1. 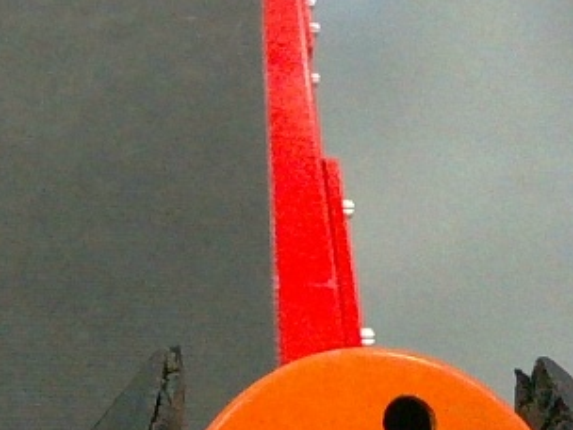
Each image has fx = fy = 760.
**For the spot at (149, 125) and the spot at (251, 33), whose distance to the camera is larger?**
the spot at (251, 33)

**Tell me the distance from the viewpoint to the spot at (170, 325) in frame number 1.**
13.3 in

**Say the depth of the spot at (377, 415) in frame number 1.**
3.1 in

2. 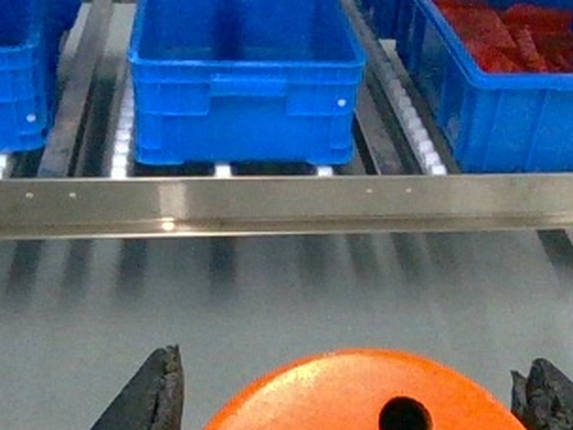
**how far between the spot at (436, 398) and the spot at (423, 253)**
56.0 in

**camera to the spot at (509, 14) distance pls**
53.0 in

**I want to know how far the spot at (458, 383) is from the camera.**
3.3 in

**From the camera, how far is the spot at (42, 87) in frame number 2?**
42.2 in

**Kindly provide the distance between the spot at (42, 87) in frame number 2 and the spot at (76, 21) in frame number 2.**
23.0 in

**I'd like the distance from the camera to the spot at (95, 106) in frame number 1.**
17.8 in

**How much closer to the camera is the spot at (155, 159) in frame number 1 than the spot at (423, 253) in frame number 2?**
41.7 in

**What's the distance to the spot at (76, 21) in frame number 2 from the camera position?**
62.9 in

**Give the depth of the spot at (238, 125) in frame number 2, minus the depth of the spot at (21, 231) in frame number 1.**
27.1 in

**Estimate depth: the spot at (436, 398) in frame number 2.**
3.2 in

